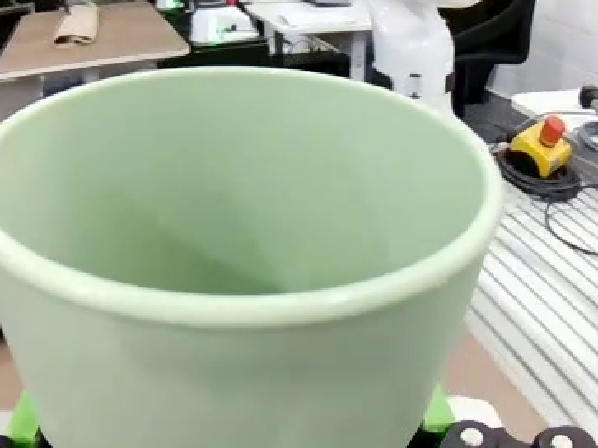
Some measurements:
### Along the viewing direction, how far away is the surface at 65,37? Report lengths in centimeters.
That's 177.6 centimeters.

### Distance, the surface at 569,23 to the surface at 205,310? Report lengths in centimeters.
Just about 319.4 centimeters.

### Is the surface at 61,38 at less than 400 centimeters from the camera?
yes

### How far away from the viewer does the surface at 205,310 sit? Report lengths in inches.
Around 2.4 inches.

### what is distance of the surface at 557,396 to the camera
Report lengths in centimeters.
I'd estimate 53.2 centimeters.

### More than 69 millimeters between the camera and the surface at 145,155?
yes

